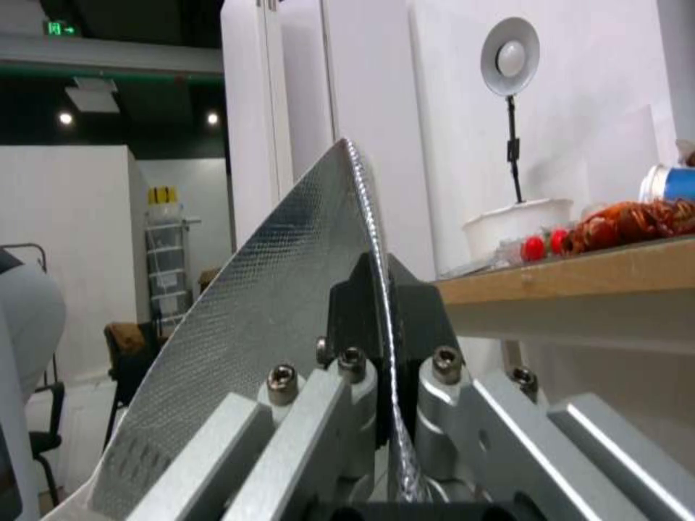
est. distance the spot at column 476, row 107 to the bag seen at column 274, row 291 (centimetres)	127
depth of the bag seen at column 274, row 291 (centimetres)	18
camera depth of the spot at column 640, row 212 (centimetres)	38
the spot at column 89, row 370 depth from viewpoint (centimetres)	279
the spot at column 476, row 107 camera range (centimetres)	126
camera depth of the spot at column 28, row 40 (centimetres)	332
the spot at column 604, row 82 depth from viewpoint (centimetres)	85
the spot at column 87, row 195 distance to camera (centimetres)	292
